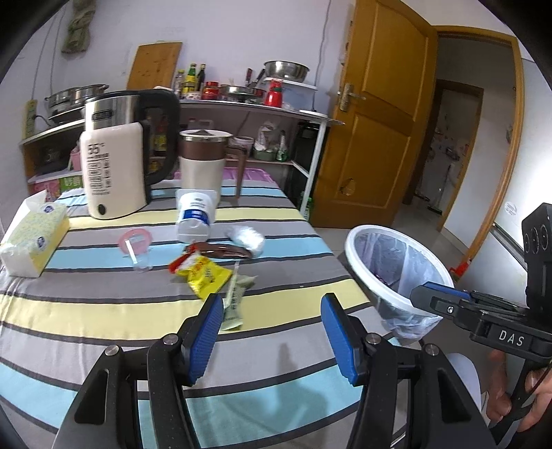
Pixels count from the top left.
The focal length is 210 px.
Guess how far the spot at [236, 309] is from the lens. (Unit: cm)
I'd estimate 19.1 centimetres.
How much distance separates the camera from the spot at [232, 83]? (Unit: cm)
103.5 centimetres.
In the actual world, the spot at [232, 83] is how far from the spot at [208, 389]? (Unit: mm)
1437 millimetres
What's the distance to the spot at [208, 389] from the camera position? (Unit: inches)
Depth: 5.3 inches.
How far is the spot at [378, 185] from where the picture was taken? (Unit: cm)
137.0 centimetres from the camera.
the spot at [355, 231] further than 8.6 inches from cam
yes
